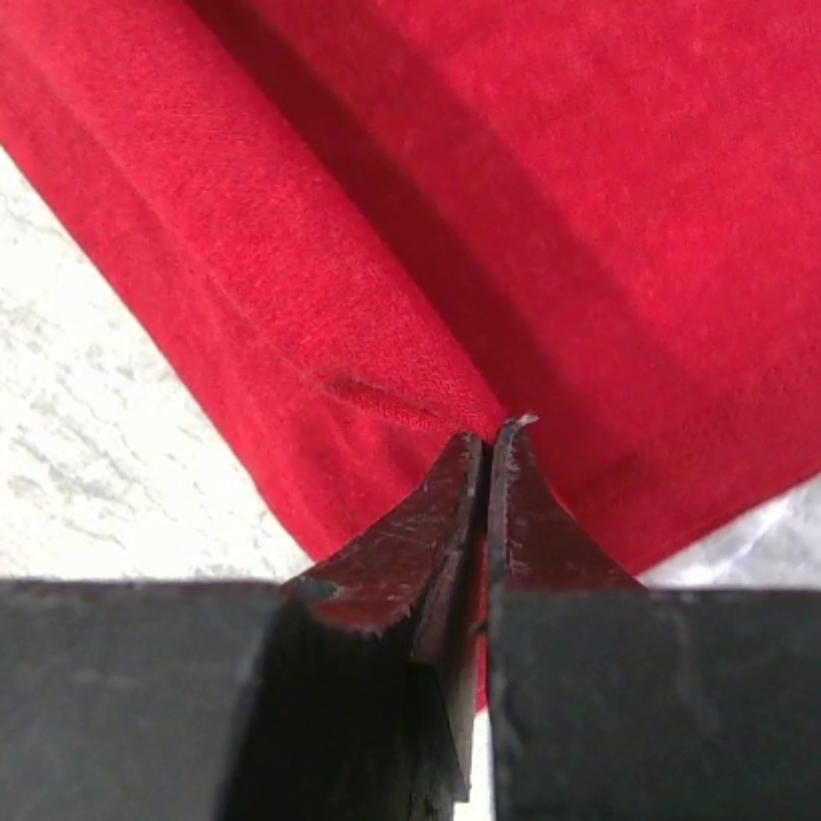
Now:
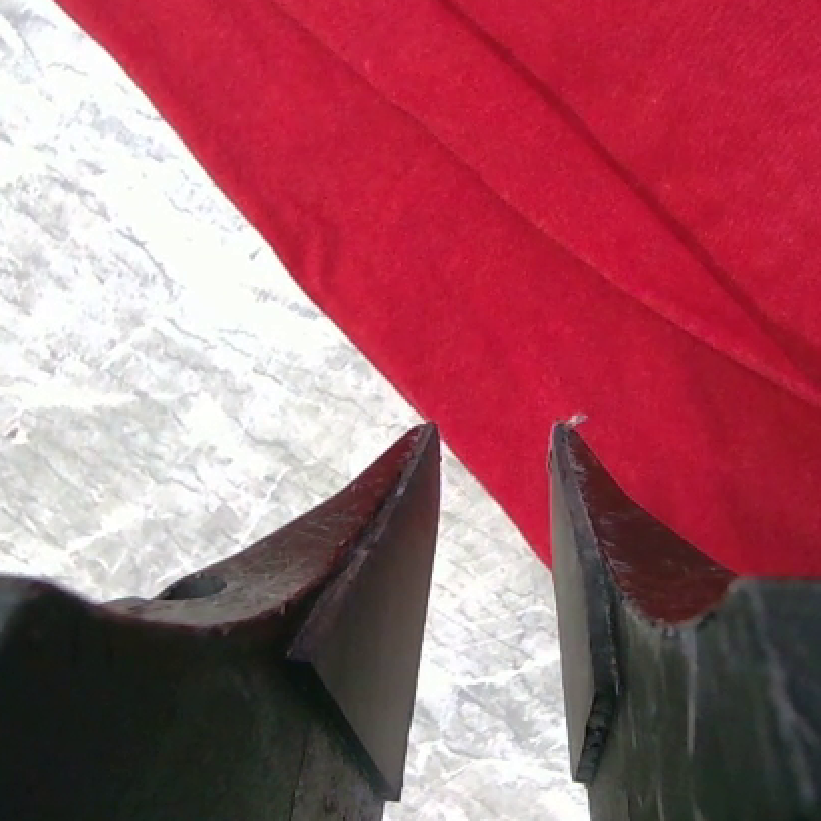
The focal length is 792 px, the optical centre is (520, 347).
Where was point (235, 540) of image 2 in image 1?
out of view
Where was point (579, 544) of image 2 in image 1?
on the gripper
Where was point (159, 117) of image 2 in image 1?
out of view
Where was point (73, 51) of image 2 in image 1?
out of view
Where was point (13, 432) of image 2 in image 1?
out of view
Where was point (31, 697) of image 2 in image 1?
on the gripper
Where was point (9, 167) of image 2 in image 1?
out of view
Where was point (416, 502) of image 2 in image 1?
on the gripper
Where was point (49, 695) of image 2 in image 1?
on the gripper
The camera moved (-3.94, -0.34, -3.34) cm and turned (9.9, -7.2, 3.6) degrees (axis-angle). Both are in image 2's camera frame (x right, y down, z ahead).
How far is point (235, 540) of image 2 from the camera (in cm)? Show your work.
In image 1: out of view, so can't triangulate
Depth ~ 26.4 cm
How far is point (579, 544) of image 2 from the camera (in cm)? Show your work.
In image 1: it moves with the camera, so can't triangulate
Depth ~ 9.1 cm
